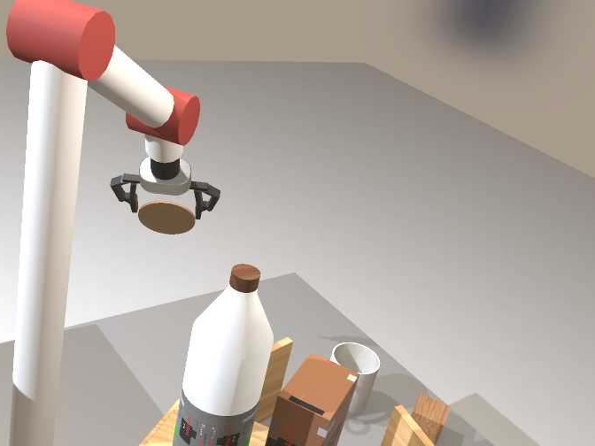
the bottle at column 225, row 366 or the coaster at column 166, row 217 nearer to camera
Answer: bottle
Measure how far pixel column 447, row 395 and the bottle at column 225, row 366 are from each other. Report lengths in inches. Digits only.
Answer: 80.8
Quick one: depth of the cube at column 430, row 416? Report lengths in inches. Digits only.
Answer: 47.8
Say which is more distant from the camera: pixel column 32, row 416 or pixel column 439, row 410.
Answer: pixel column 439, row 410
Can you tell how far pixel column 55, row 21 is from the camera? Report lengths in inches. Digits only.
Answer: 24.4
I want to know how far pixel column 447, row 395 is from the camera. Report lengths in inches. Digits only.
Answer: 102.3
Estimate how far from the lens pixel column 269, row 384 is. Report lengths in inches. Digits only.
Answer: 45.5
